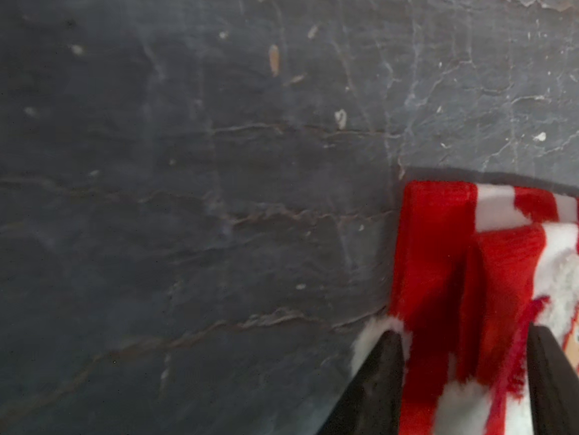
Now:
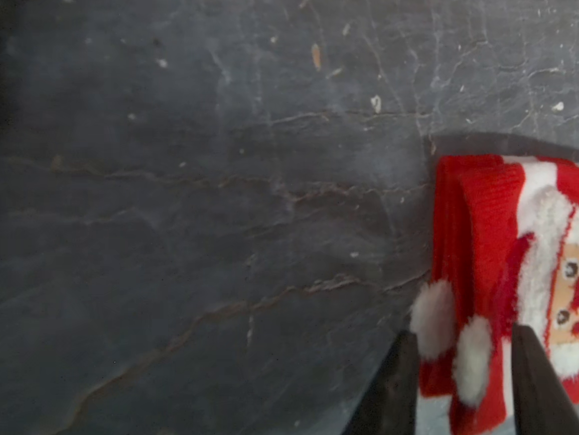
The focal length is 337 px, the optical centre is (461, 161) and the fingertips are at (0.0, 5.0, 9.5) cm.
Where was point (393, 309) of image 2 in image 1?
[341, 348]
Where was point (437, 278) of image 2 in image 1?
[390, 314]
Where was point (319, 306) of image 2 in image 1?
[253, 344]
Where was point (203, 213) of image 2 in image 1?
[116, 232]
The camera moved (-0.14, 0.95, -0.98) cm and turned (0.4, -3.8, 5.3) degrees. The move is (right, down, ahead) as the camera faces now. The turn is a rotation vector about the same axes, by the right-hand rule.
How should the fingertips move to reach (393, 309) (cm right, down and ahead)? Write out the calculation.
In image 1: (341, 348)
Lens distortion: small
With the camera's turn undone = (341, 348) rotated by (-0.4, 3.8, -5.3) degrees = (383, 357)
Shift in y = 357 − 309 = 48 px
Pixels from centre = 357 − 161 = 196 px
Depth = (focal length × move down − pixels from centre × move ahead) / shift = (337 × 0.95 − 196 × (-0.98)) / 48 = (320.15 − (-192.08)) / 48 = 512.23 / 48 = 10.7 cm
Right of the camera ≈ -2.2 cm
Down from the camera ≈ 4.4 cm
From the fingertips = (right, down, depth) − fingertips = (-2.2, 4.4, 10.7) − (0.0, 5.0, 9.5) = (-2.2, -0.6, 1.2) cm
Between the fingers? maybe
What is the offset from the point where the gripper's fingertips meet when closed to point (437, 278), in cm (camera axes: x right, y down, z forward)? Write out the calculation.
In image 1: (390, 314)
Lens distortion: small
With the camera's turn undone = (390, 314) rotated by (-0.4, 3.8, -5.3) degrees = (427, 320)
Shift in y = 320 − 278 = 42 px
Pixels from centre = 320 − 161 = 159 px
Depth = (focal length × move down − pixels from centre × move ahead) / shift = (337 × 0.95 − 159 × (-0.98)) / 42 = (320.15 − (-155.82)) / 42 = 475.97 / 42 = 11.3 cm
Right of the camera ≈ -0.8 cm
Down from the camera ≈ 3.7 cm
From the fingertips = (right, down, depth) − fingertips = (-0.8, 3.7, 11.3) − (0.0, 5.0, 9.5) = (-0.8, -1.3, 1.8) cm
Between the fingers? no
